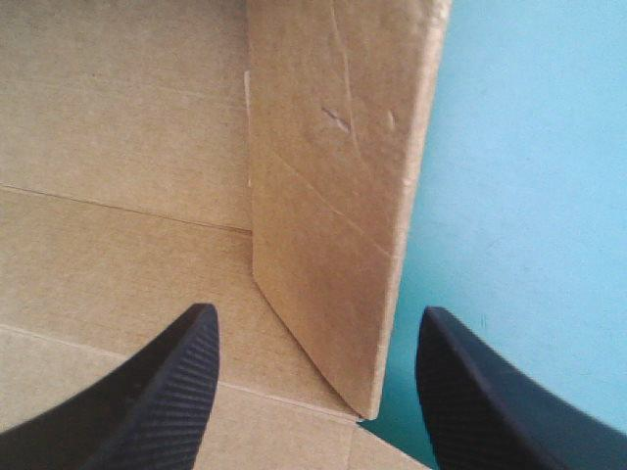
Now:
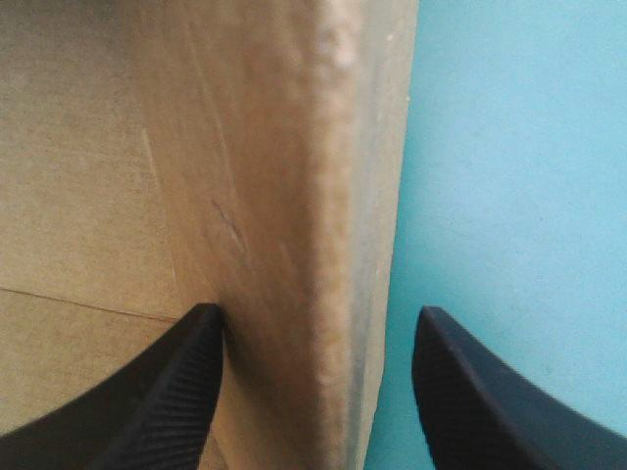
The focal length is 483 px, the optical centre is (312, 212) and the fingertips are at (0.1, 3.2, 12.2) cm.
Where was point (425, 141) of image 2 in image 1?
[446, 98]
